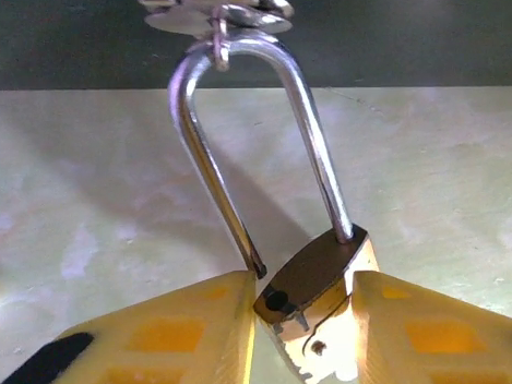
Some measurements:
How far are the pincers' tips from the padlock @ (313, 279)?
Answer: 0.005 meters
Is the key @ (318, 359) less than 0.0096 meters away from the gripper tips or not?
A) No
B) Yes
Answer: A
